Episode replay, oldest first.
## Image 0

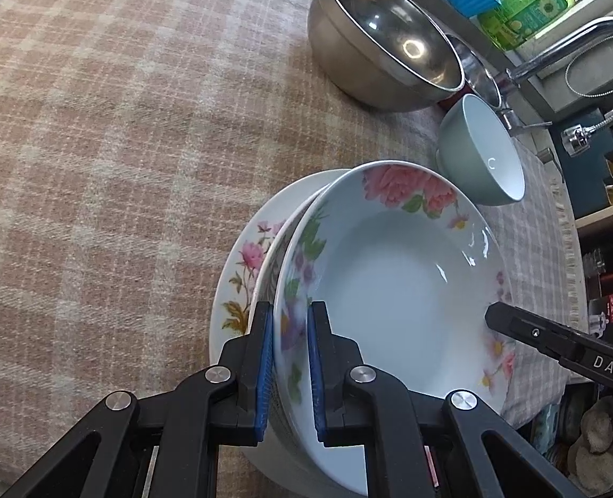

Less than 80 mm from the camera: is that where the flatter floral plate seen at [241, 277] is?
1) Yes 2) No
2)
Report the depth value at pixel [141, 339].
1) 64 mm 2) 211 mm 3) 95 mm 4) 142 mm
4)
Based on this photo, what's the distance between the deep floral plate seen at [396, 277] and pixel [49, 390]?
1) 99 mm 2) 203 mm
2)
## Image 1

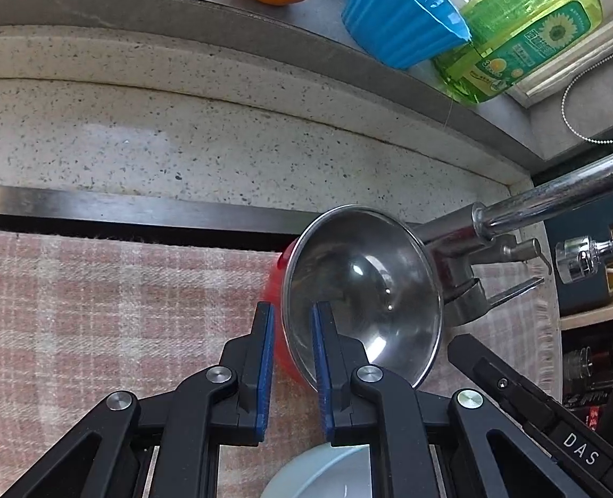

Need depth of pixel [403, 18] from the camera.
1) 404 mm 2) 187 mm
2)
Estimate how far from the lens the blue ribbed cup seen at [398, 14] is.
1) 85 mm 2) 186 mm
2)
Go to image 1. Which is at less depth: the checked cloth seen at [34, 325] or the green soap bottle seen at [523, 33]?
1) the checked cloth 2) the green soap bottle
1)
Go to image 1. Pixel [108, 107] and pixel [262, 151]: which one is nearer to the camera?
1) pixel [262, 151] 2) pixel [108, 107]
2)
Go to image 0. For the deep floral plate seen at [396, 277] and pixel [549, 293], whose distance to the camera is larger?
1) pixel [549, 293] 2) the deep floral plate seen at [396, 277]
1)
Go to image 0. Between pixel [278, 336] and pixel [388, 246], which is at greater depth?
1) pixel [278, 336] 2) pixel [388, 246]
2)
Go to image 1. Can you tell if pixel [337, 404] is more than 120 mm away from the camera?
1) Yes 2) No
2)
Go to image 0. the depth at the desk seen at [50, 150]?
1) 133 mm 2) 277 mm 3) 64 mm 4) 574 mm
1)
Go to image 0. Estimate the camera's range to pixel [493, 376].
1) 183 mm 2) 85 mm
1)
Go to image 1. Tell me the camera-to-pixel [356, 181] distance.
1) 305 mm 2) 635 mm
1)
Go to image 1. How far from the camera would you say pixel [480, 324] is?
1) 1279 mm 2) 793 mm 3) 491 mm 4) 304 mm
4)
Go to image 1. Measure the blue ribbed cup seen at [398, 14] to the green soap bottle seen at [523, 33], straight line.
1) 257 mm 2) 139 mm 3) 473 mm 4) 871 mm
2)
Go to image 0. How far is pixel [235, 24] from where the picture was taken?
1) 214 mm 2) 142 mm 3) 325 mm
1)
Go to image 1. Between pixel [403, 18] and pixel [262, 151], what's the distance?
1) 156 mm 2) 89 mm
1)
